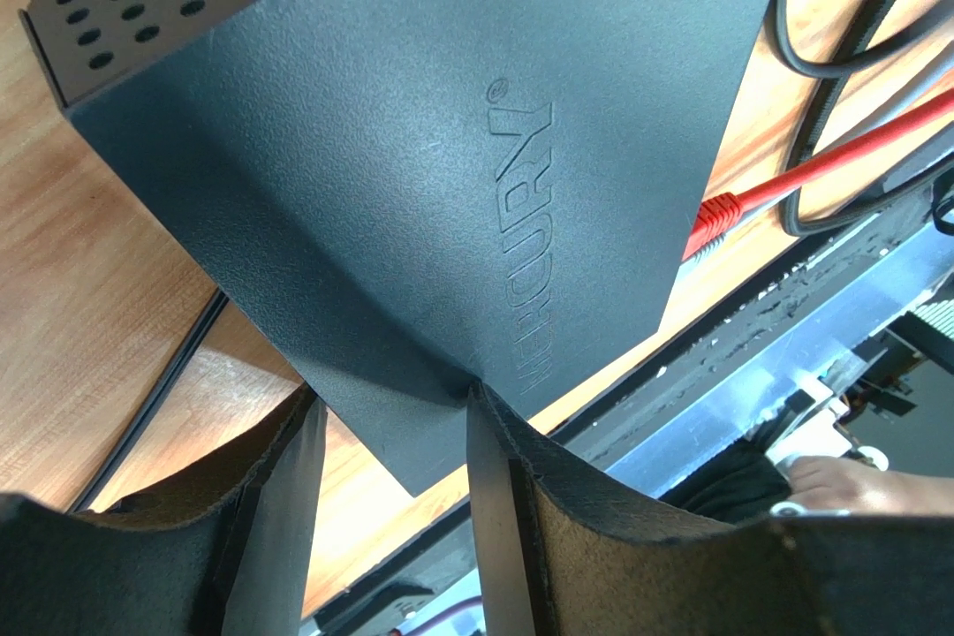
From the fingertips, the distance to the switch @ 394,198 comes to 7 cm.
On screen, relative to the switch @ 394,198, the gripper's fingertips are lower.
